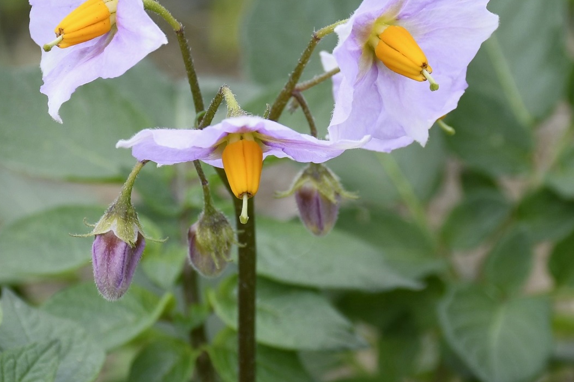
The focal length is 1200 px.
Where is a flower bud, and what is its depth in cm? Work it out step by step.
Pixel: (117, 246)
Edge pixels: (109, 299), (134, 171)
Apparent size = √((134 - 109)² + (299 - 171)²) = 130 px
Real size ≈ 1.5 cm
Distance from the camera = focal length · real size / apparent size = 1200 · 1.5 / 130 = 13.8 cm
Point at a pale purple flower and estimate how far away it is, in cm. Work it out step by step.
Pixel: (219, 135)
Edge pixels: (116, 145), (366, 139)
Apparent size = √((366 - 116)² + (145 - 139)²) = 250 px
Real size ≈ 2.7 cm
Distance from the camera = focal length · real size / apparent size = 1200 · 2.7 / 250 = 13.0 cm
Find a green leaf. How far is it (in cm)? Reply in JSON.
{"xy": [517, 27], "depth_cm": 21.9}
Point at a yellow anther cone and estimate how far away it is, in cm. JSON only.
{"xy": [85, 22], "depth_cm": 13.6}
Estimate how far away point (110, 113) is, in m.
0.195
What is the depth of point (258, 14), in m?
0.216
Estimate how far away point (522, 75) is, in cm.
21.7
